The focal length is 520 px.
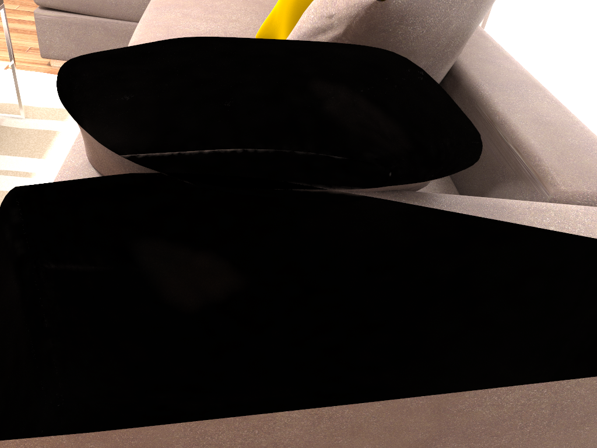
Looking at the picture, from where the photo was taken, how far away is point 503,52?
1.63 meters

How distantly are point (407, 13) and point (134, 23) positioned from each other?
210 cm

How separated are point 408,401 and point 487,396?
0.14 m

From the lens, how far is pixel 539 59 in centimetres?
192

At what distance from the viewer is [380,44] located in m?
1.04

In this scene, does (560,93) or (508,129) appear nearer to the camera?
(508,129)

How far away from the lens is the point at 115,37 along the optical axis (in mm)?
2698

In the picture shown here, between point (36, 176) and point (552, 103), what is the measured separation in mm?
1811

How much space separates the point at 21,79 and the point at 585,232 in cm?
268

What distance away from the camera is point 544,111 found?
1.29m

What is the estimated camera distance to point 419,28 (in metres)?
1.05

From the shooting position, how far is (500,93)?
1.34m

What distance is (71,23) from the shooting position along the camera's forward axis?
8.66 feet

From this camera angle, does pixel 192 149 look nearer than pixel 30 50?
Yes

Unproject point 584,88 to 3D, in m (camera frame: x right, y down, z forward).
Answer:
(0.92, -0.44, 1.66)

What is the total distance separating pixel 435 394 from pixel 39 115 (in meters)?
2.08

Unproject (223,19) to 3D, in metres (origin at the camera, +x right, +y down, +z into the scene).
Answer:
(-0.30, -0.81, 2.04)

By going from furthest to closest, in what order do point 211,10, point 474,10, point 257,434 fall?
point 211,10, point 474,10, point 257,434

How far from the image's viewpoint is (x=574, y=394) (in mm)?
897

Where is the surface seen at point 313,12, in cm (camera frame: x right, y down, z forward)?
(3, -45, 111)

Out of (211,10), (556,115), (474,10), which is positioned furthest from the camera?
(211,10)

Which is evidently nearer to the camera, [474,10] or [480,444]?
[480,444]

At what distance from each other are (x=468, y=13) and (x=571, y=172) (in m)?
0.42
